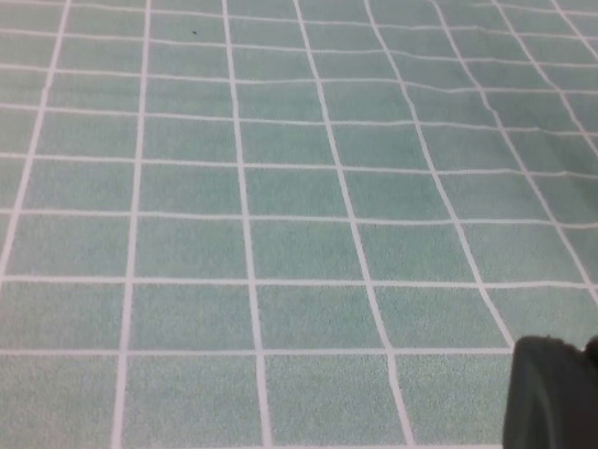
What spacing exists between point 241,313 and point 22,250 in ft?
0.300

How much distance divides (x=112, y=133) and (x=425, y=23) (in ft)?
0.768

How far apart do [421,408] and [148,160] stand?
17.2 cm

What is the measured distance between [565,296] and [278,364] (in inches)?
4.95

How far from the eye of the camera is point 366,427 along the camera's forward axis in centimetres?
25.8

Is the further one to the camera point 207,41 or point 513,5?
point 513,5

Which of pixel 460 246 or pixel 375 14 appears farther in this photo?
pixel 375 14

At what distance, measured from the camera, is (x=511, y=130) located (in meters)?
0.414

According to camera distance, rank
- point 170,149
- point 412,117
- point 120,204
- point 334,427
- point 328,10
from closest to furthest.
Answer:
point 334,427
point 120,204
point 170,149
point 412,117
point 328,10

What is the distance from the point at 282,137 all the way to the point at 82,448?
0.194m

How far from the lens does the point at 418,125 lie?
40.8 cm

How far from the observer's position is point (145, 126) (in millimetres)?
378

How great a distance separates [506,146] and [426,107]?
0.049 metres

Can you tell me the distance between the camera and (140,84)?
1.337 feet

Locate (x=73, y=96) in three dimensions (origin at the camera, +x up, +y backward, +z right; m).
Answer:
(0.065, -0.391, -0.115)

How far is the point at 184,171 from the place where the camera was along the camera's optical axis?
35.4 centimetres

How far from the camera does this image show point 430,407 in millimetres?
268

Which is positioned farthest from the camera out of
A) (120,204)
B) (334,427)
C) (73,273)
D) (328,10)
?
(328,10)

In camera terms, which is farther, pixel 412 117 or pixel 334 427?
pixel 412 117

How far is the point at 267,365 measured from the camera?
0.273 meters

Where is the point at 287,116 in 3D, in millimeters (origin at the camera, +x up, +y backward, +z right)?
(56, -400, -6)

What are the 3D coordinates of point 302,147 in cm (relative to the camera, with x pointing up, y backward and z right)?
(3.8, -38.0, 0.2)

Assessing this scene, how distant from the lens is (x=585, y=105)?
0.444 m
